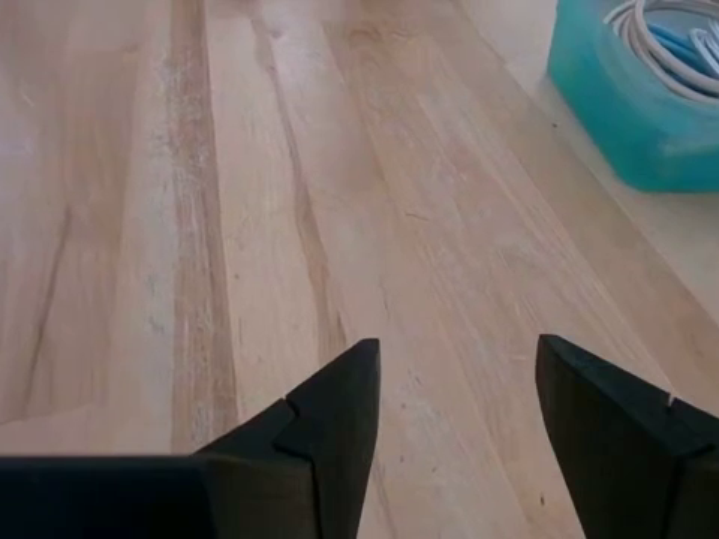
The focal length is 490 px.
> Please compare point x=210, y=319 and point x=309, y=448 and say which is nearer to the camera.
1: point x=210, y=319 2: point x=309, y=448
2
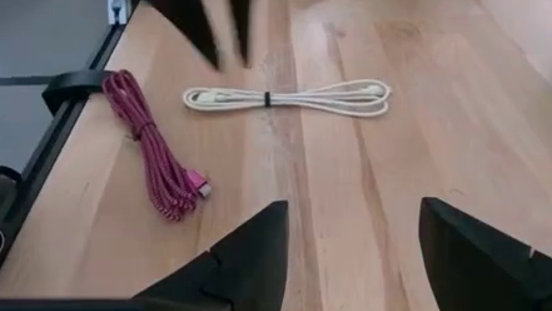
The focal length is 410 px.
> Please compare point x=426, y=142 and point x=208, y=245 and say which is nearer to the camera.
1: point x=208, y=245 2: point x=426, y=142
1
